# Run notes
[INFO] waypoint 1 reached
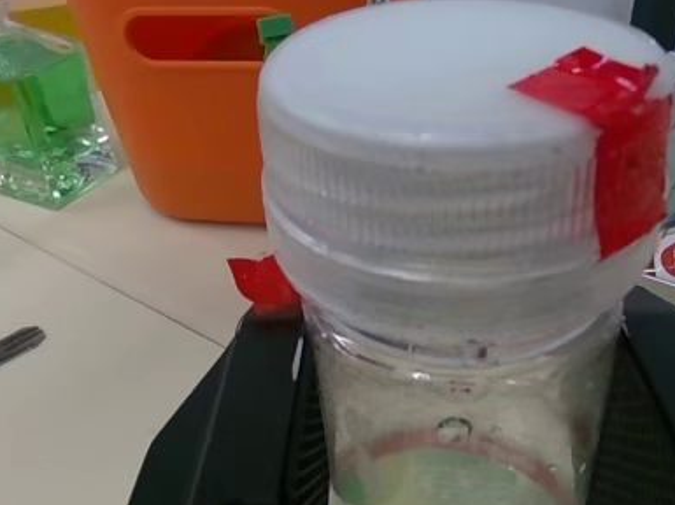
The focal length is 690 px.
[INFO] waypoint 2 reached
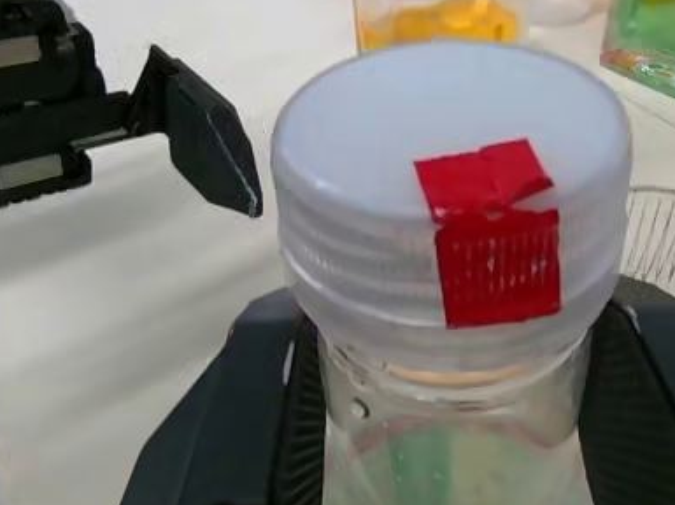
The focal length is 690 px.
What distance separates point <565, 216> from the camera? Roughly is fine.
2 inches
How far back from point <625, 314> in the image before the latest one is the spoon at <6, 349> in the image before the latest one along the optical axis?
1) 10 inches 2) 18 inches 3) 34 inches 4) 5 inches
1
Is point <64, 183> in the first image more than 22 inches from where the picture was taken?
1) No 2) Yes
1
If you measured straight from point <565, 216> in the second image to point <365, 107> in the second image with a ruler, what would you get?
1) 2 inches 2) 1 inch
2
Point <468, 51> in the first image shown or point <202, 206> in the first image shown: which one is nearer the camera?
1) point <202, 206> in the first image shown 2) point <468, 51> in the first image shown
2
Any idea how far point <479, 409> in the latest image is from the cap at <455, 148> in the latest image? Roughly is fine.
1 inch
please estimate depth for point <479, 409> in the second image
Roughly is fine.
3 inches
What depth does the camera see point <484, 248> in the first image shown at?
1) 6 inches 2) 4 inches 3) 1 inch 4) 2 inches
4
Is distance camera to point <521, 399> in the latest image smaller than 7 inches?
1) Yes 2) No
1
